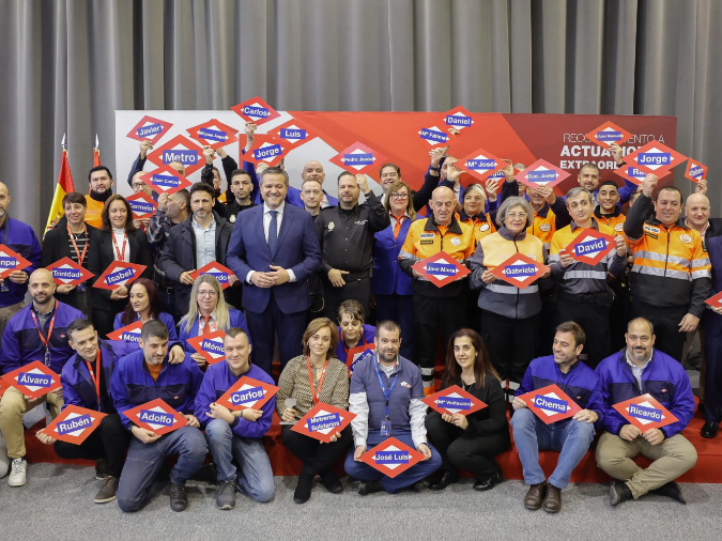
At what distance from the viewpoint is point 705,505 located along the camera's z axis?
3756 mm

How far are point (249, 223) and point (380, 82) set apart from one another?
350cm

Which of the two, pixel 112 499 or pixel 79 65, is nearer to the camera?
pixel 112 499

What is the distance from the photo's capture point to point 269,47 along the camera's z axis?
7296mm

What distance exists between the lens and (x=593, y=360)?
4402mm

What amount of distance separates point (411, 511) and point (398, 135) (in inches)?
138

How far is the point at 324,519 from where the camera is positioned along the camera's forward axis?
3.57 m

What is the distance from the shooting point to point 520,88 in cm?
739

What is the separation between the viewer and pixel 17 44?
7.10 m

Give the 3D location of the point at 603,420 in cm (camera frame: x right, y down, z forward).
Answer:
(143, 89, 396)

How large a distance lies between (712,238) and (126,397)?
3.82 metres

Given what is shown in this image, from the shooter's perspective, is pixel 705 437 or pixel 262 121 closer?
pixel 705 437

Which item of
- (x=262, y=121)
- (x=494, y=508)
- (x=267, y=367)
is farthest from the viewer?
(x=262, y=121)

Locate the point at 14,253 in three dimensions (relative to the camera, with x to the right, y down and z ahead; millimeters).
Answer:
(-2360, -113, 4511)

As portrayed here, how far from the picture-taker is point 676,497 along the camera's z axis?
3.79 metres

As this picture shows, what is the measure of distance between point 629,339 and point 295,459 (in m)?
2.11

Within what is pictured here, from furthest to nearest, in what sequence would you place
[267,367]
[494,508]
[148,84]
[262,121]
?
[148,84]
[262,121]
[267,367]
[494,508]

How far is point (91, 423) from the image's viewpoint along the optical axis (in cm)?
378

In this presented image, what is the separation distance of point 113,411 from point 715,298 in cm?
376

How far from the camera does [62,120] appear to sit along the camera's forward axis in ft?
23.2

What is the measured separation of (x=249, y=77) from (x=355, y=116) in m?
1.71

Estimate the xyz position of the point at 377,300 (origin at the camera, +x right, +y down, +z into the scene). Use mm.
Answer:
(118, 227, 4983)

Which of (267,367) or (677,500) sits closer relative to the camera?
(677,500)
